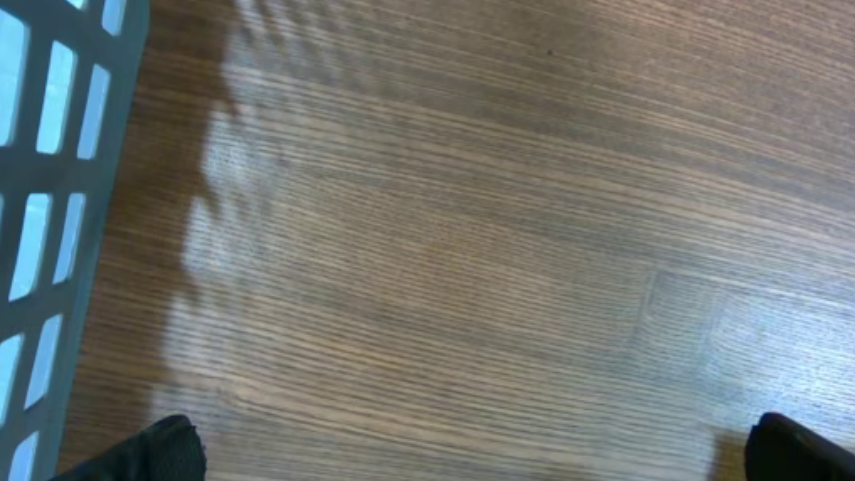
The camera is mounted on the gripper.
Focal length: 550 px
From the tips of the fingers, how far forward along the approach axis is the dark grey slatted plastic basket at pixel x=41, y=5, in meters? Around 0.073 m forward.
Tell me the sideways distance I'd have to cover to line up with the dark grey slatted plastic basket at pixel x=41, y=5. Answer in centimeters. Close to 10.6 cm left.
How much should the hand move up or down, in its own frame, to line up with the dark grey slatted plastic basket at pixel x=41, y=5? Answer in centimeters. The gripper should go 6.8 cm up.
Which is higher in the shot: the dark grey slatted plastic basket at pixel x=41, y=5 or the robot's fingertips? The dark grey slatted plastic basket at pixel x=41, y=5 is higher in the shot.
